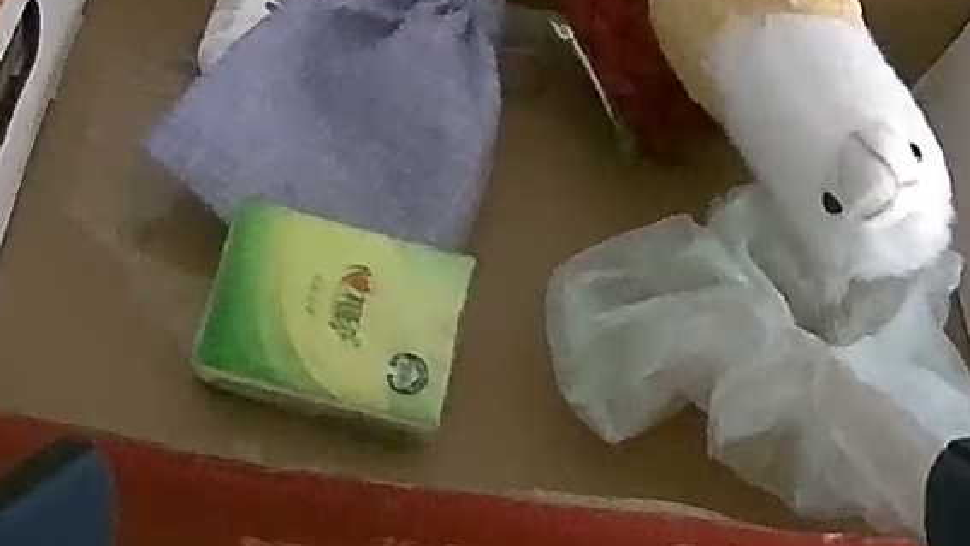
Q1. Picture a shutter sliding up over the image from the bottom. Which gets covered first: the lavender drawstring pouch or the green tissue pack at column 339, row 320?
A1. the green tissue pack

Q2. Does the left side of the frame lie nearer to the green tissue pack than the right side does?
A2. yes

